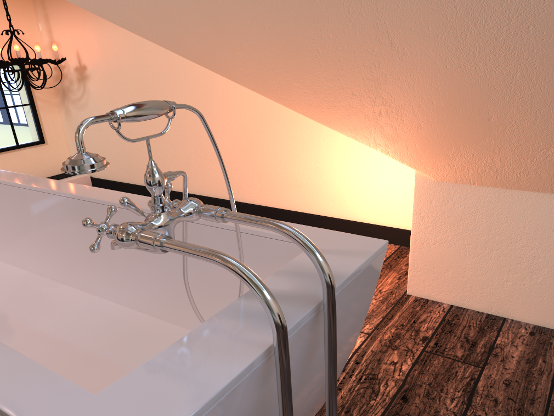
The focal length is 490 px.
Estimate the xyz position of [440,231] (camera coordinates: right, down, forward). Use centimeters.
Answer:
(68, 10, 201)

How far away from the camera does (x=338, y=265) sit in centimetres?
102

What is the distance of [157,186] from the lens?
868mm

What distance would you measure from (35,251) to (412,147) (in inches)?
59.2

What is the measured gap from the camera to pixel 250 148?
10.2 feet

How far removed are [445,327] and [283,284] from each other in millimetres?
1239

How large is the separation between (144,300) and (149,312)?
42 mm

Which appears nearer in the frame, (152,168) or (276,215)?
(152,168)

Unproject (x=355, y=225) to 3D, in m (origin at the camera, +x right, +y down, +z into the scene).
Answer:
(0.46, 0.10, 2.84)

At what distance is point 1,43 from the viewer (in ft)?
12.0

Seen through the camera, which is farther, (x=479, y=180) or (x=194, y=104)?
(x=194, y=104)

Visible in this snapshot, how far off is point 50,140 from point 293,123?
2320mm

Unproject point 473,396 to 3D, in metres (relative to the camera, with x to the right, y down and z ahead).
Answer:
(0.65, 0.62, 1.57)

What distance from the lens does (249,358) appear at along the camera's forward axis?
738 millimetres

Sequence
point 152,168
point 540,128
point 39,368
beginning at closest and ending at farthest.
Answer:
point 39,368 → point 152,168 → point 540,128

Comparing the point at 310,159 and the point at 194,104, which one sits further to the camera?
the point at 194,104

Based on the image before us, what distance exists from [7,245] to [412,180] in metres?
1.94

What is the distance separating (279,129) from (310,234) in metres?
1.83

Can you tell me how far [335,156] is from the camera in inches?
110

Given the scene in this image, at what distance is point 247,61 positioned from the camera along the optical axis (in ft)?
5.90

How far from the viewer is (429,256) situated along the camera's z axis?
6.82 feet

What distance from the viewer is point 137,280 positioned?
159 cm

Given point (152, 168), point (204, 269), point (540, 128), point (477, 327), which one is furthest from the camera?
point (477, 327)
